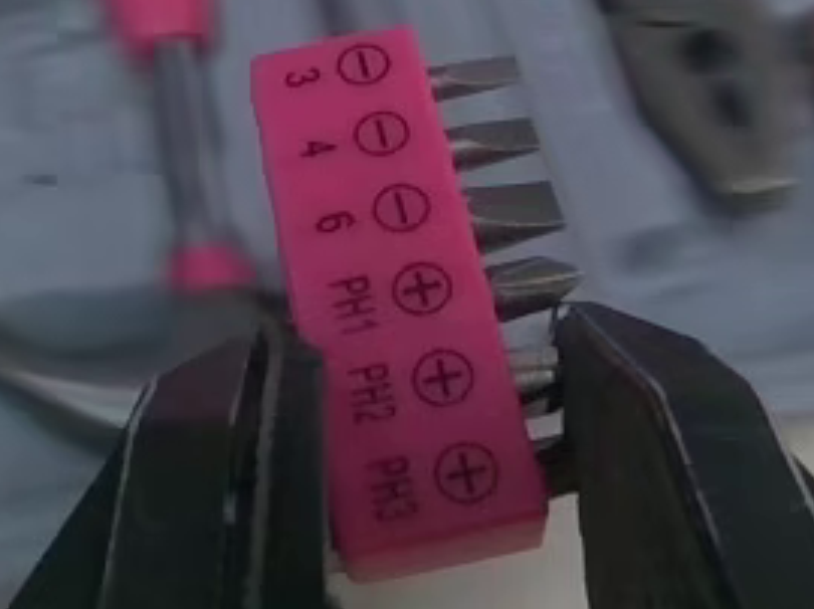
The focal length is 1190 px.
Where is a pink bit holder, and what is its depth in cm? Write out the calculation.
Pixel: (390, 293)
Edge pixels: (343, 36), (449, 565)
Apparent size = √((449 − 343)² + (565 − 36)²) = 540 px
Physical size ≈ 4.9 cm
Distance from the camera = focal length × physical size ÷ apparent size = 1190 × 4.9 ÷ 540 = 10.8 cm
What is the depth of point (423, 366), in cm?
9.6
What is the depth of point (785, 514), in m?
0.067
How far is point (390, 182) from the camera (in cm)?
10.4
